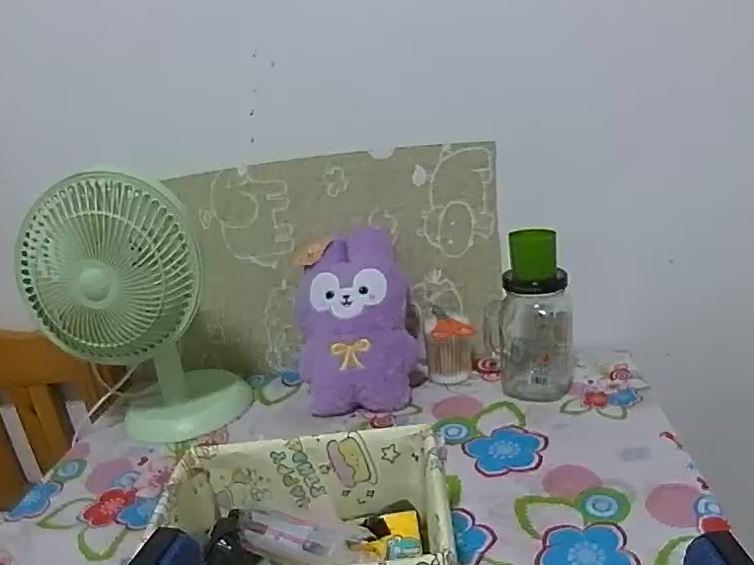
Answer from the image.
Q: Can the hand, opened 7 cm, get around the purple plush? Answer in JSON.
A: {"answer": false}
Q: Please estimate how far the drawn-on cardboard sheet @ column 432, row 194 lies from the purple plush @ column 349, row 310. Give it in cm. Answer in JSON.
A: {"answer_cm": 18.5}
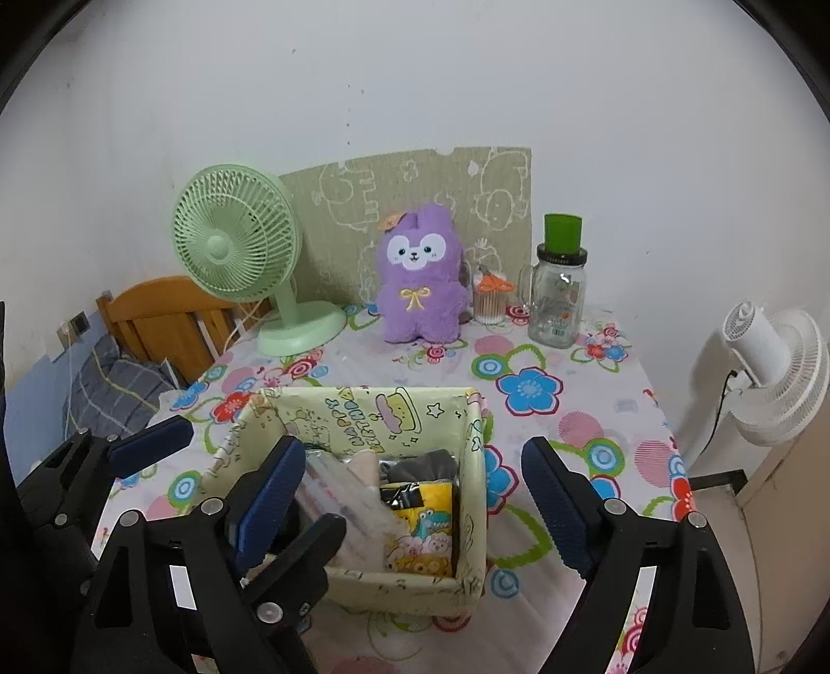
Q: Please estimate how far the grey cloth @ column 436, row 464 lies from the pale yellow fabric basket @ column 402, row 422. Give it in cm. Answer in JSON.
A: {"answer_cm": 4.5}
